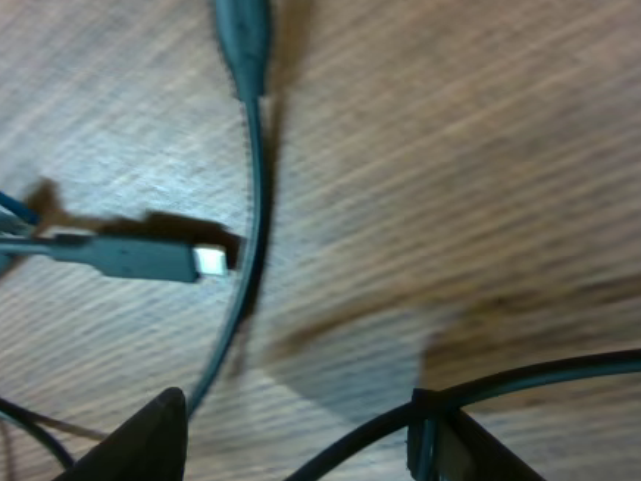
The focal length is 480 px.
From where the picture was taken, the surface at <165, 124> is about 4.1in away.
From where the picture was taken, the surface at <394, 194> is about 3.7in away.
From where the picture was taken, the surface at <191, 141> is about 4.0in away.
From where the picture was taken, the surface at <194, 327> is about 4.5in away.
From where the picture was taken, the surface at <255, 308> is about 4.3in away.
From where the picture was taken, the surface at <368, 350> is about 4.1in away.
